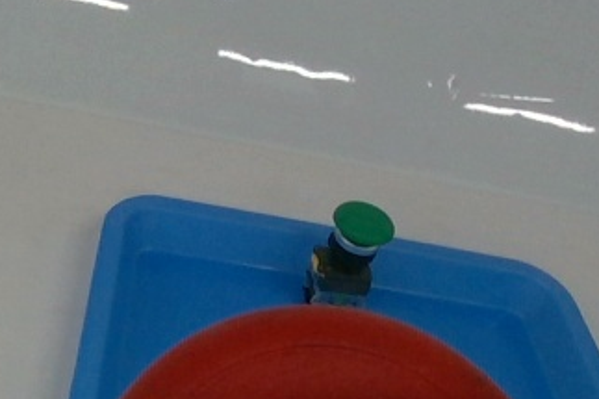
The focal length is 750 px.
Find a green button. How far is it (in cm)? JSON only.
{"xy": [366, 227], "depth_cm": 45.0}
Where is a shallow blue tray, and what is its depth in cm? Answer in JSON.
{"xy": [184, 266], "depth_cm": 49.9}
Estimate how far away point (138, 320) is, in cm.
45.5
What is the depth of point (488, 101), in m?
0.66
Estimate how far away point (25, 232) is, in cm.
49.9
